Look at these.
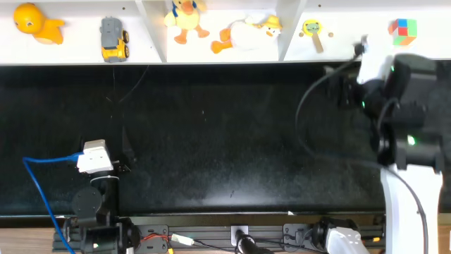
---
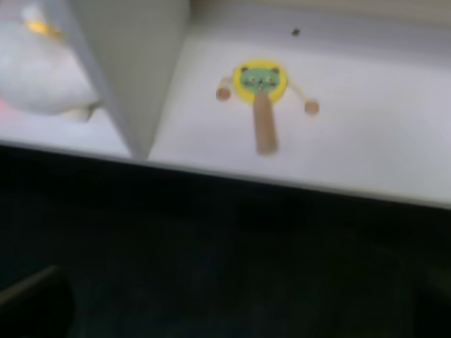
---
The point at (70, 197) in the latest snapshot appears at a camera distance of 397 millimeters.
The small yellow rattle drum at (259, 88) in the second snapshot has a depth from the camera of 340 millimeters.
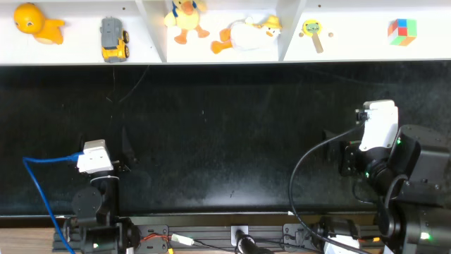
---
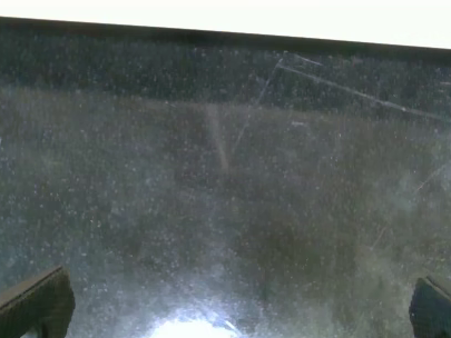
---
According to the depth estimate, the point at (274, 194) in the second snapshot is 390 millimeters from the camera.
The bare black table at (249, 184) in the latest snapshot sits 382 millimeters from the camera.
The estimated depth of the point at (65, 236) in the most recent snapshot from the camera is 380 millimeters.
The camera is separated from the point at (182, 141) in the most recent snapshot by 404 millimeters.
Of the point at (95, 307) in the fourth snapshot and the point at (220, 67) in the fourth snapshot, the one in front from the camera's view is the point at (95, 307) in the fourth snapshot.
